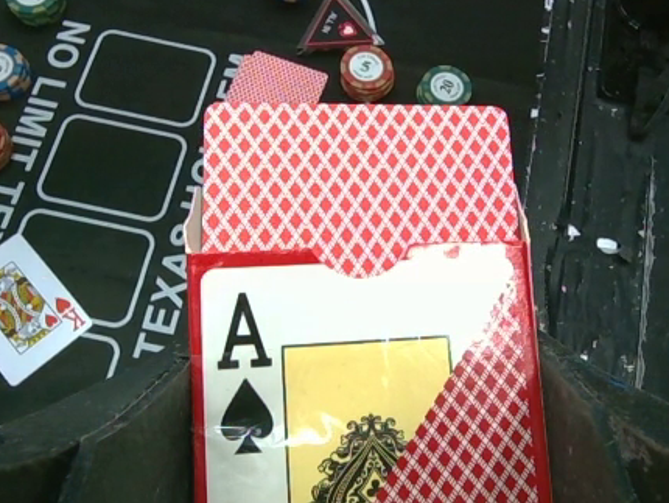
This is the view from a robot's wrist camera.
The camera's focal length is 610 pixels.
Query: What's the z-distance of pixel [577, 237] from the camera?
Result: The depth is 45.9 centimeters.
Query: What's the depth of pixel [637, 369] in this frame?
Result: 42.2 centimeters.
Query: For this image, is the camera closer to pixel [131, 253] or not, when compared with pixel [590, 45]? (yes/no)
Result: Yes.
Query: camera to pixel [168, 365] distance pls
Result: That's 10.8 centimeters.
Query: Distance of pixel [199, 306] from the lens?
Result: Close to 11.0 centimeters.
